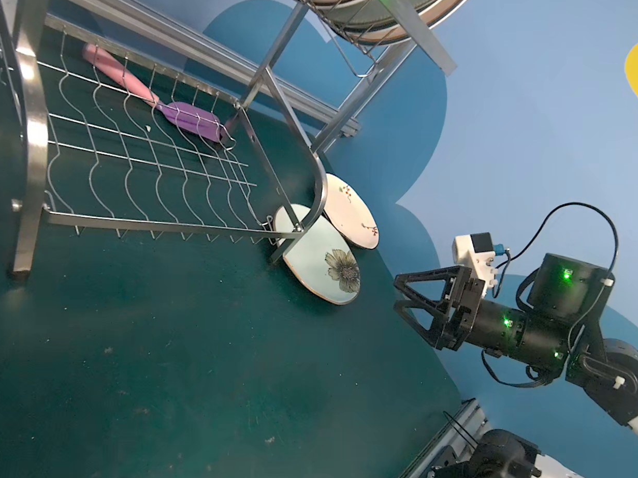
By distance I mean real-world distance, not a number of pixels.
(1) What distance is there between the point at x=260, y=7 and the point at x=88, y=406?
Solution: Approximately 61.9 cm.
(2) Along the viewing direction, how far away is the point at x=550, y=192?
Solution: Depth: 70.3 cm.
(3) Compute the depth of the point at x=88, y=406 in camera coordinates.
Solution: That's 26.8 cm.
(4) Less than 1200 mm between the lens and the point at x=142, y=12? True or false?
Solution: True.
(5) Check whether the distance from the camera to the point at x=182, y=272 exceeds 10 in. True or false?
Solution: True.
